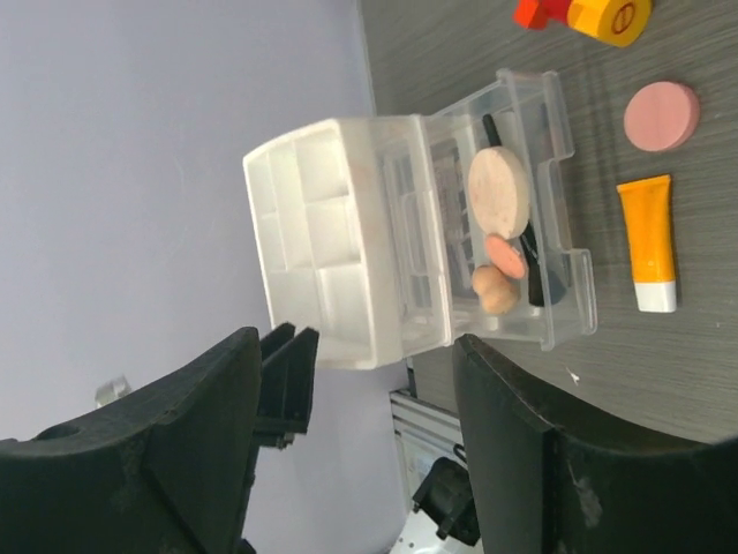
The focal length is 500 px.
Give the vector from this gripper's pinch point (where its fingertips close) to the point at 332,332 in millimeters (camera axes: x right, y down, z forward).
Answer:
(-36, 42, 403)

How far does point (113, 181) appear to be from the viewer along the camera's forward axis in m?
0.68

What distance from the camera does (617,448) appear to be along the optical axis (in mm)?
61

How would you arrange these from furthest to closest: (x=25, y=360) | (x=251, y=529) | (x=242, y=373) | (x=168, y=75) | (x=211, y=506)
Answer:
(x=251, y=529) → (x=168, y=75) → (x=25, y=360) → (x=242, y=373) → (x=211, y=506)

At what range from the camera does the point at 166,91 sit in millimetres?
710

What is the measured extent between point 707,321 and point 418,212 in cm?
26.8

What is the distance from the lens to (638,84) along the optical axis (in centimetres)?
43.6

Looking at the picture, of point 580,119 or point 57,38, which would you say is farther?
point 57,38

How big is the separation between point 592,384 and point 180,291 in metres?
0.56

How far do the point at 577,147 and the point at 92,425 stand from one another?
1.682 ft

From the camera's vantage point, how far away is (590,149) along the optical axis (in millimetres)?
485

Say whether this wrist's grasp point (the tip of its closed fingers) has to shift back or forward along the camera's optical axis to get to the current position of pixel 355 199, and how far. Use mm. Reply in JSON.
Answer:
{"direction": "forward", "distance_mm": 297}

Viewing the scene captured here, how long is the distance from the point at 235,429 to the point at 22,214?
26.21 inches

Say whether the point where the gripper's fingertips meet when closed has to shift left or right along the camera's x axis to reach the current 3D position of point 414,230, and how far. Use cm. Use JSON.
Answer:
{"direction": "right", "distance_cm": 4.8}

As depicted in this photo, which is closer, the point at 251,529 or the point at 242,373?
the point at 242,373

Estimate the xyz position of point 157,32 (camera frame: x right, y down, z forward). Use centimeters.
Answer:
(-29.9, -34.5, 70.2)

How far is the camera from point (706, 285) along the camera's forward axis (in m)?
0.42

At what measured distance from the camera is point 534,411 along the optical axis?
8.5cm

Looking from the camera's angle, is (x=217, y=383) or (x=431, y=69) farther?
(x=431, y=69)

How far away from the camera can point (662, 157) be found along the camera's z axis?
429 mm

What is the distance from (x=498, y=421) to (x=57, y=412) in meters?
0.73

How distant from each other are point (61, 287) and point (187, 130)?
10.95 inches

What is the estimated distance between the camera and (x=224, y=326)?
2.501 feet

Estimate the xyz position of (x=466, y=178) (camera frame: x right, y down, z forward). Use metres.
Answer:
(0.102, -0.103, 0.522)

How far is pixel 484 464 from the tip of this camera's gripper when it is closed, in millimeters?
54

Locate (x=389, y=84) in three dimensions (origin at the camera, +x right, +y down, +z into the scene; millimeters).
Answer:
(30, -286, 746)

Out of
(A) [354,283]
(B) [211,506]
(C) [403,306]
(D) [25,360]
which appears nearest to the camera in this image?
(B) [211,506]
